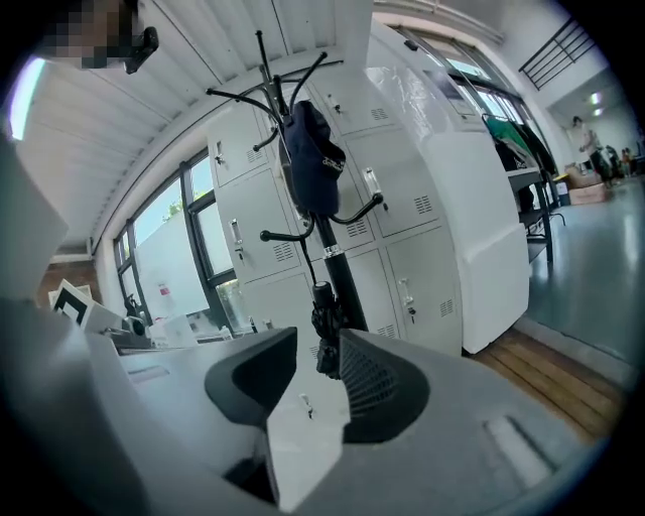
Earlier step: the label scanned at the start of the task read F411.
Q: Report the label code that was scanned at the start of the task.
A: The label code scanned was F411.
Q: Kindly provide the distance between the point at (427, 304) and the umbrella near (325, 324). Give it in centimetres. No need to be exact. Number only.
A: 48
Q: What's the depth of the point at (275, 261) in this frame (centimetres)? No need to be exact. Number only.
A: 57
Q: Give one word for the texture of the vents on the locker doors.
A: Slatted
Q: Give me the depth of the umbrella near (325, 324). Give it in centimetres. No need to be exact. Number only.
A: 30
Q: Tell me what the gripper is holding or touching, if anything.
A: The gripper does not appear to be holding anything.
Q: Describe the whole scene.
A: A black coat stand with a dark cap and a folded black item hanging on it stands in front of pale metal lockers. Windows line the wall on the left, and on the right an open area with a shiny floor has a person in the background. The gripper's two dark jaws are at the bottom of the view.
Q: Give me the range from the camera to the point at (203, 202). Give it in centimetres. No need to be exact. Number only.
A: 129
